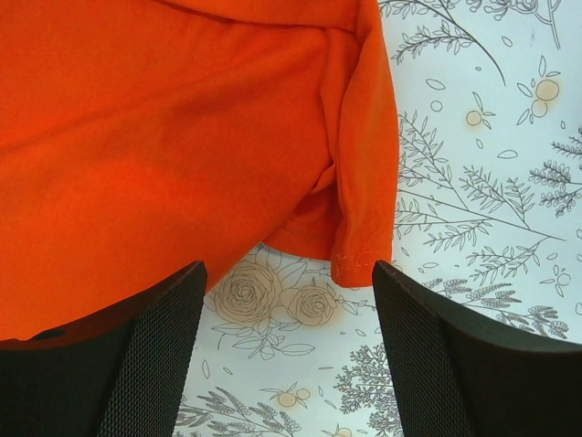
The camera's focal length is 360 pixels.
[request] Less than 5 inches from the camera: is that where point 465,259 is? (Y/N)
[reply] N
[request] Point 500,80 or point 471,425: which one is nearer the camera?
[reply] point 471,425
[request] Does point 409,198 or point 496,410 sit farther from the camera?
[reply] point 409,198
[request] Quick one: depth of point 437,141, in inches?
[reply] 7.8 inches
